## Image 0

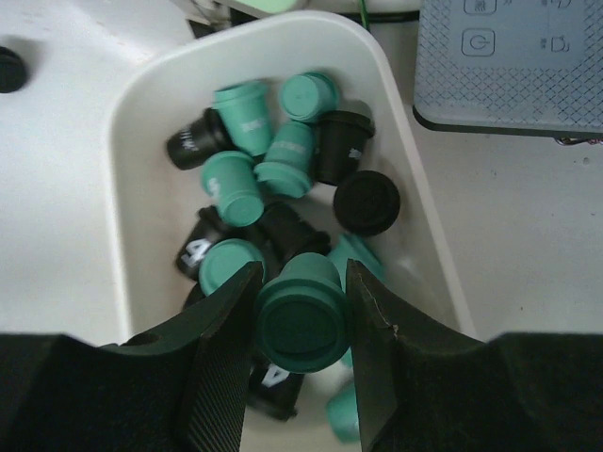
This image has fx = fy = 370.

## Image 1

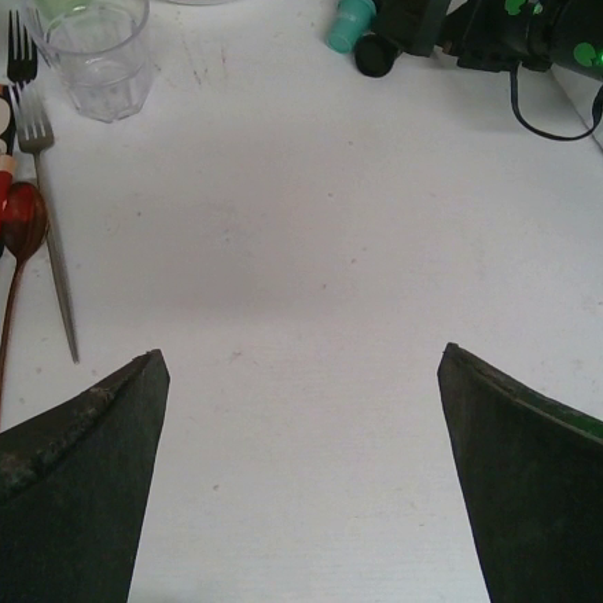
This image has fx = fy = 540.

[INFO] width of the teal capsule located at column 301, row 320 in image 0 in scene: 2.8 cm
